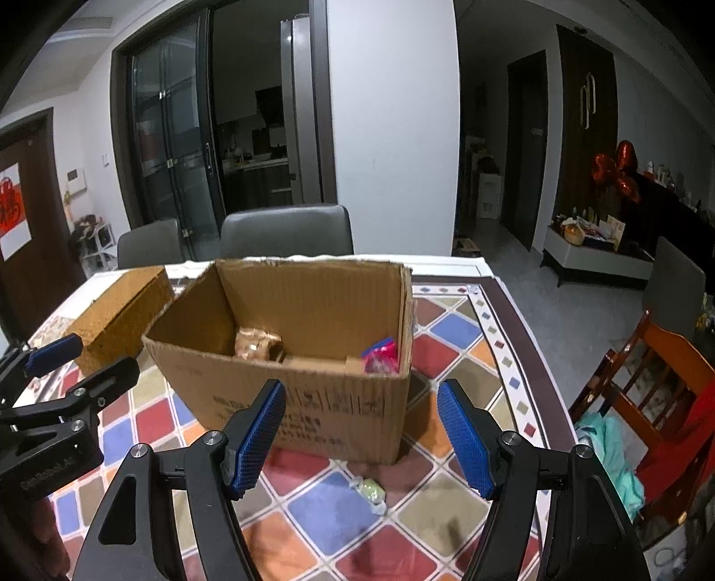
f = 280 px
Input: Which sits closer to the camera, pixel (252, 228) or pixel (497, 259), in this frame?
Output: Pixel (252, 228).
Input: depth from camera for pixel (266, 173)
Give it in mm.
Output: Approx. 2980 mm.
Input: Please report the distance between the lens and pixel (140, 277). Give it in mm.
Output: Approx. 430 mm.
